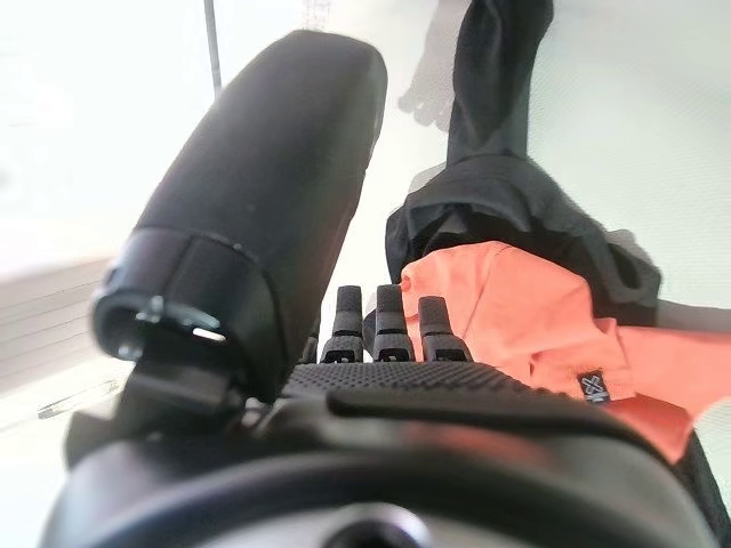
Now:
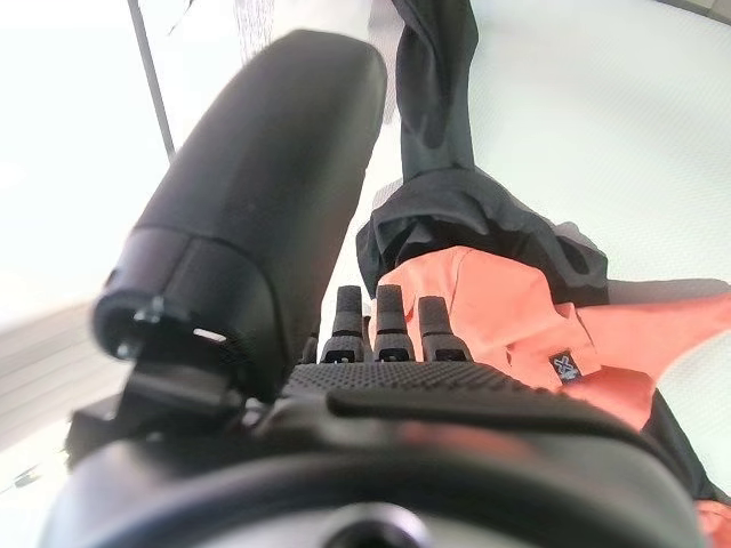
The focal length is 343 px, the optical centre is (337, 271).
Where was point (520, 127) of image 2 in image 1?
[585, 118]
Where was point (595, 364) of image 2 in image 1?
[629, 390]
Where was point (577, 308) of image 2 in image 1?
[618, 326]
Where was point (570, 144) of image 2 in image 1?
[640, 142]
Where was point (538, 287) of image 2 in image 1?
[577, 296]
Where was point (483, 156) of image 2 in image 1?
[539, 146]
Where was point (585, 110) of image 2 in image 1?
[663, 106]
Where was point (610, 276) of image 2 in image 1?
[662, 296]
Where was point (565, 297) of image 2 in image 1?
[608, 311]
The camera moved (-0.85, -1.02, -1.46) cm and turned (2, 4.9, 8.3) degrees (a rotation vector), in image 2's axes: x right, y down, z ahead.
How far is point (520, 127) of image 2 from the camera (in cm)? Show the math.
Match in image 1: (585, 118)
Lens distortion: small
Corrected for the turn = (585, 118) rotated by (-2, -4.9, -8.3) degrees = (518, 110)
Parallax in y = 110 - 127 = -17 px
Pixels from centre = 110 - 271 = -161 px
Depth = (focal length * move down - pixels from centre * move ahead) / parallax = (343 * (-1.02) - (-161) * (-1.46)) / (-17) = (-349.86 - 235.06) / (-17) = -584.92 / (-17) = 34.4 cm
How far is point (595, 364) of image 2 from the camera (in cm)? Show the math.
Match in image 1: (629, 390)
Lens distortion: small
Corrected for the turn = (629, 390) rotated by (-2, -4.9, -8.3) degrees = (598, 356)
Parallax in y = 356 - 364 = -8 px, too small to triangulate
Depth ≈ 28.4 cm
